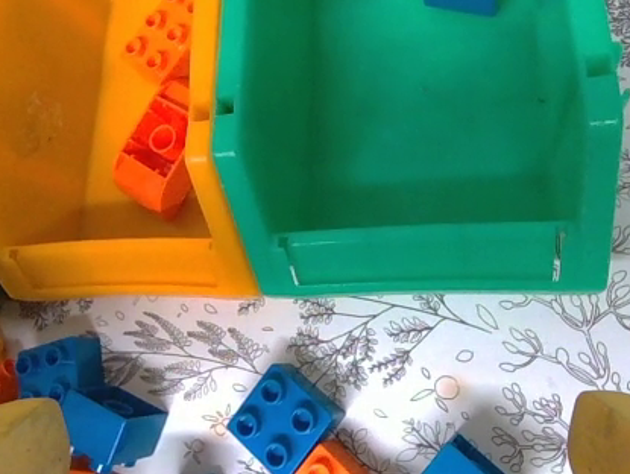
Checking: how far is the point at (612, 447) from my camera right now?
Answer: about 8.5 centimetres
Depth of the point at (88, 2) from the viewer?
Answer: about 30.1 centimetres
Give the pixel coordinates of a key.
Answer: The camera can't see the key from here.
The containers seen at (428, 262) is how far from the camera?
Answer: about 20.3 centimetres
